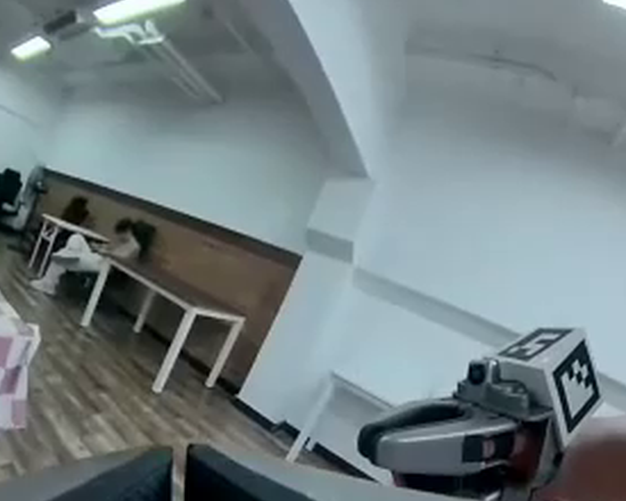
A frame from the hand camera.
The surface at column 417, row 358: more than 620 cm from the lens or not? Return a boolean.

false

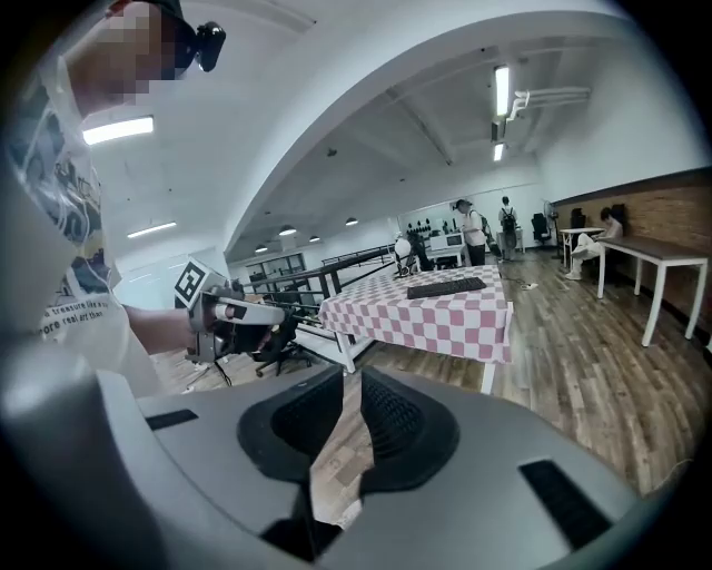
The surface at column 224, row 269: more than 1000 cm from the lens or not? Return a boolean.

false

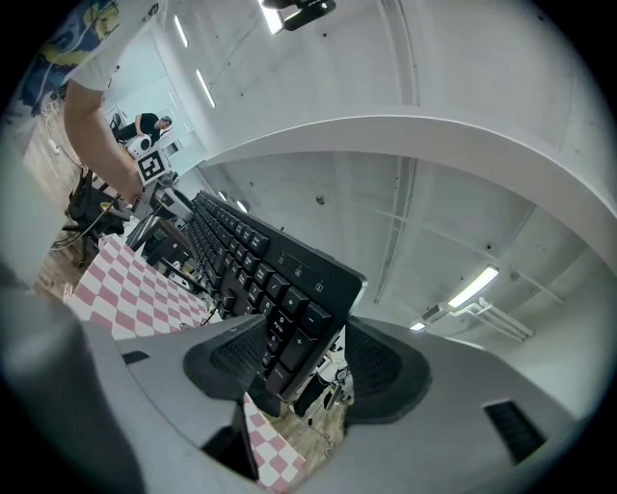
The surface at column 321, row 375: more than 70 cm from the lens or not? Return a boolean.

true

